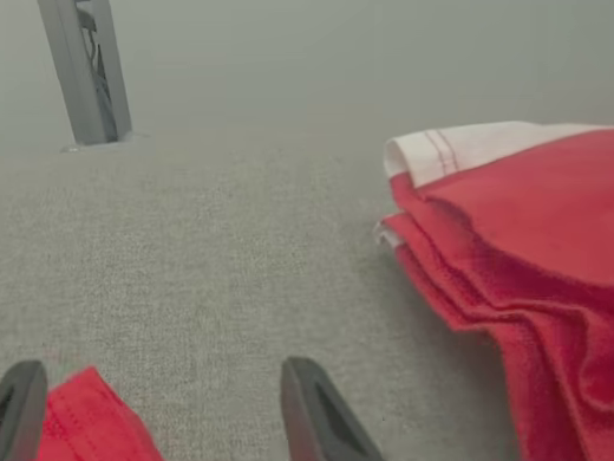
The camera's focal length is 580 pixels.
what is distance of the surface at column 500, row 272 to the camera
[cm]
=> Roughly 17.7 cm.
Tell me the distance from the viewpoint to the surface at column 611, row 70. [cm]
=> Roughly 72.0 cm.
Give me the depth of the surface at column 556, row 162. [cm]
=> Roughly 22.2 cm.
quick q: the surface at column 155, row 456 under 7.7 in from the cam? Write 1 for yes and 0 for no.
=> 1
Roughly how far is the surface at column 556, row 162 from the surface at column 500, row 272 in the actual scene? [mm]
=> Roughly 63 mm.
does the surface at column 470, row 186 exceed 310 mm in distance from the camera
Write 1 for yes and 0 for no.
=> 0
